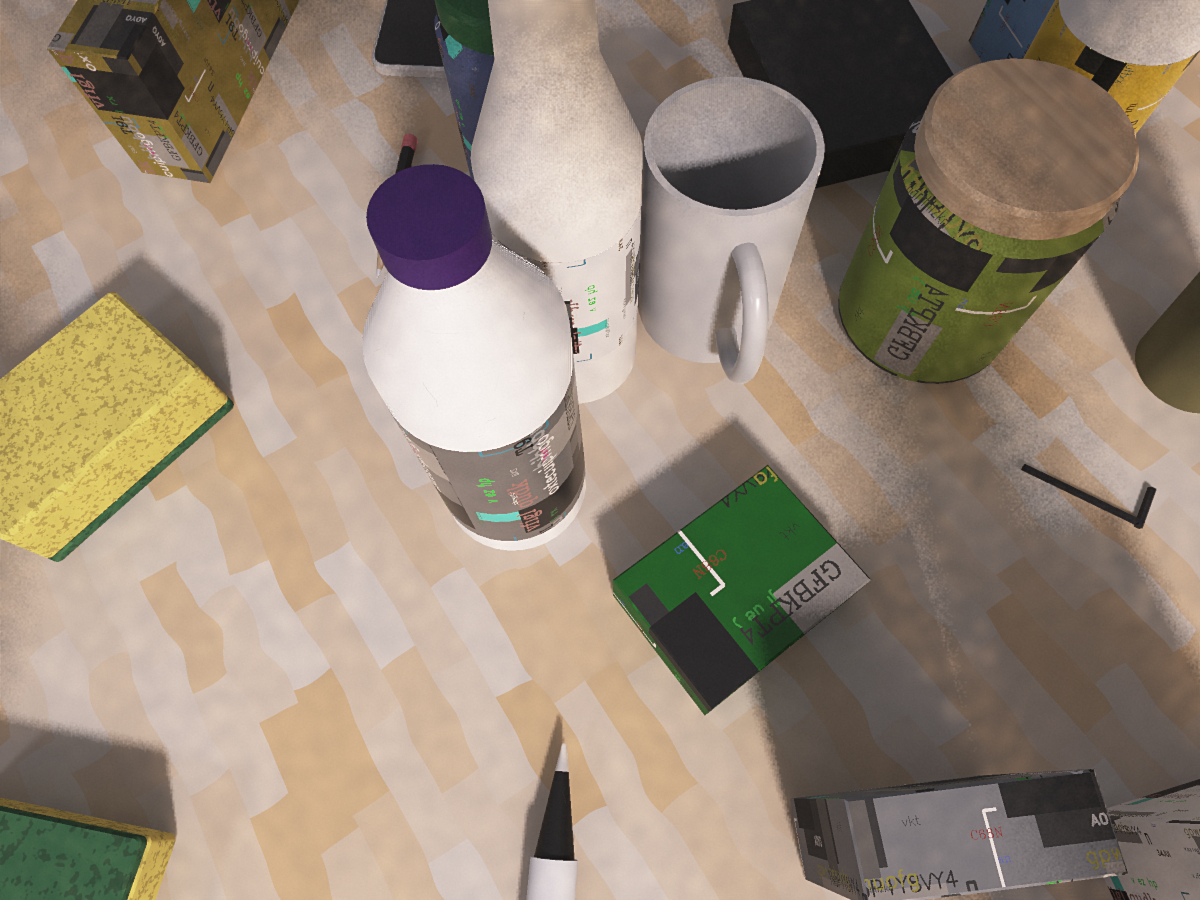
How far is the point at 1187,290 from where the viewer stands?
0.364 meters

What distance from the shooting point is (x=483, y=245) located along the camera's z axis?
211 millimetres

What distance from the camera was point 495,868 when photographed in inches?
12.72

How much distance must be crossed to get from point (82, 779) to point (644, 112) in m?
0.429

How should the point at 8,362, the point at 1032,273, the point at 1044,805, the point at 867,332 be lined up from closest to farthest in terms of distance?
the point at 1044,805
the point at 1032,273
the point at 867,332
the point at 8,362

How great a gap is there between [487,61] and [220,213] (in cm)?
22.0

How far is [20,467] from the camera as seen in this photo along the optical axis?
0.353 metres

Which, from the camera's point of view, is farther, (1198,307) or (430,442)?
(1198,307)

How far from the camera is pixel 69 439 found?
358 millimetres

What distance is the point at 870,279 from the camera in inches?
14.40

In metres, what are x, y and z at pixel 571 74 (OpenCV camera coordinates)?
(-0.008, -0.109, 0.239)

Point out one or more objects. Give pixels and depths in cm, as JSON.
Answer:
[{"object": "sponge", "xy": [94, 425], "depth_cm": 36.0}]

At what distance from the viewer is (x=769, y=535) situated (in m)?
0.341

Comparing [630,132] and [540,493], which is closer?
[630,132]

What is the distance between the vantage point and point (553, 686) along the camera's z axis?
350mm

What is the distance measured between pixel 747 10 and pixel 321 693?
0.421 metres

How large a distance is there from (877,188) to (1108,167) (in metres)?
0.163

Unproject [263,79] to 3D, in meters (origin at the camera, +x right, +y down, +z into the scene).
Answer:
(-0.201, -0.221, 0.490)
